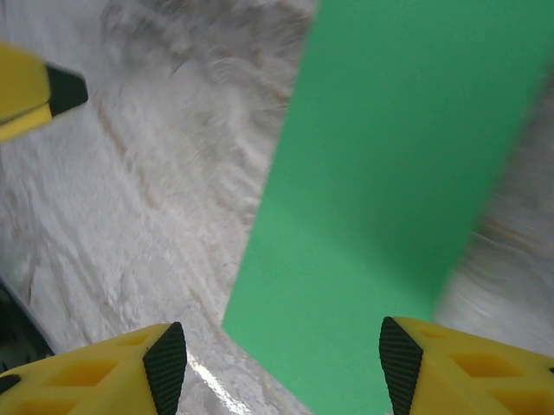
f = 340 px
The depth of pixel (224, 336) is 19.9 cm.
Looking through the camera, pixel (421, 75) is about 14.0 cm away.
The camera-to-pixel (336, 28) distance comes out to 16.0 cm.
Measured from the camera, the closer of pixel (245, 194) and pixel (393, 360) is pixel (393, 360).
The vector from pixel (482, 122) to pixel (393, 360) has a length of 9.8 cm.
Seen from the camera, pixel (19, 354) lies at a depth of 32.2 cm.
